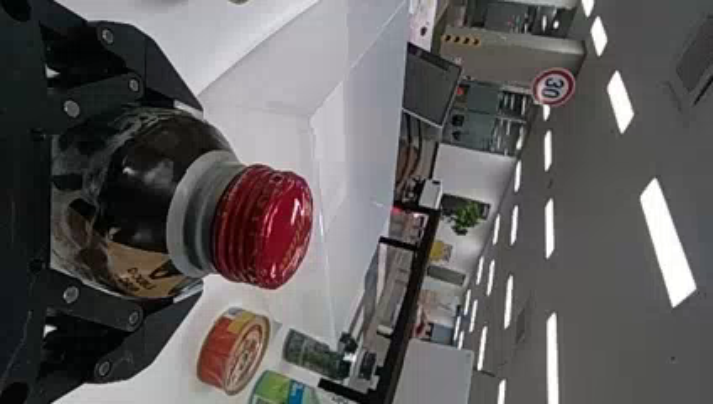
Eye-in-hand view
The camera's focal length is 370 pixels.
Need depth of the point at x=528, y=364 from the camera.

About 5351 mm.

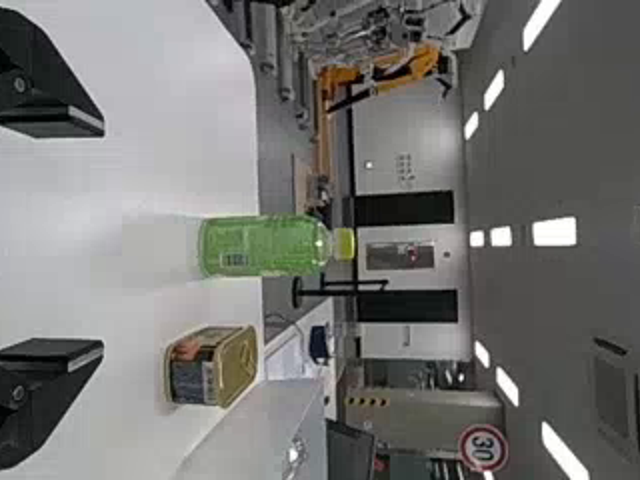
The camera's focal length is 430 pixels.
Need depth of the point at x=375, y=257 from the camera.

About 9862 mm.

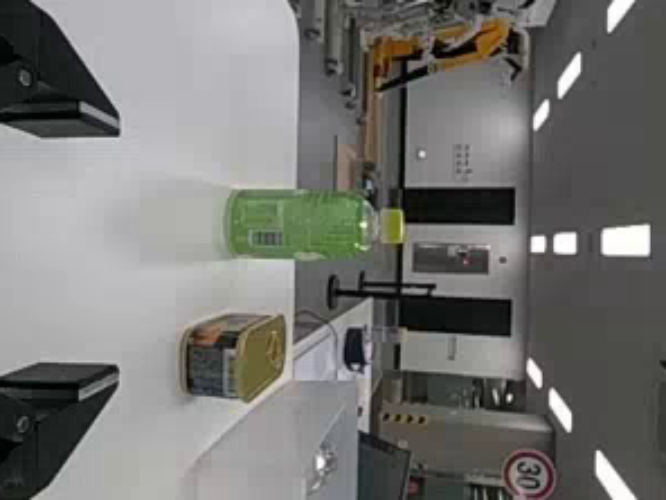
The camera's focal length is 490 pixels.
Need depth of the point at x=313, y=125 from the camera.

About 3842 mm.

